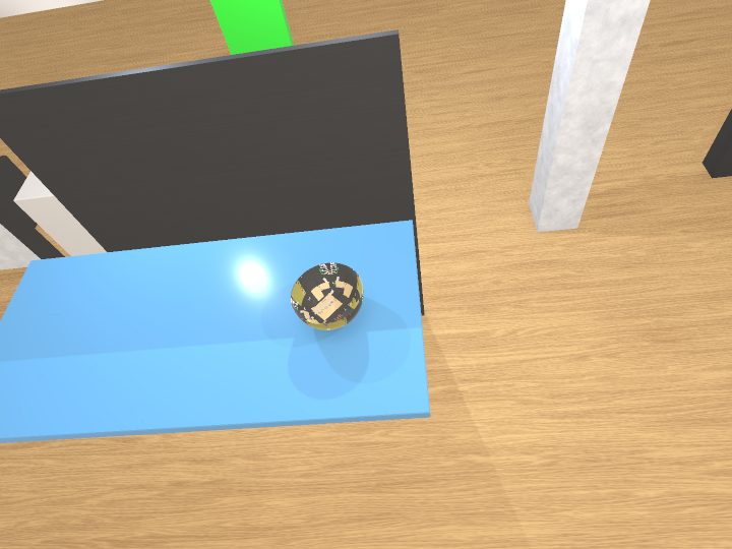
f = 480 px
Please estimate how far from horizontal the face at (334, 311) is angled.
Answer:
About 0°.
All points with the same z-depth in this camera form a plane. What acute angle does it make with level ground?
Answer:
About 37°.
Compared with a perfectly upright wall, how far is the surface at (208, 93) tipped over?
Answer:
About 0°.
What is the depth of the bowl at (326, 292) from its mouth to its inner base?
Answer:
About 7.7 centimeters.
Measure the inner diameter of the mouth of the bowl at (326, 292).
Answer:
About 16.4 centimeters.
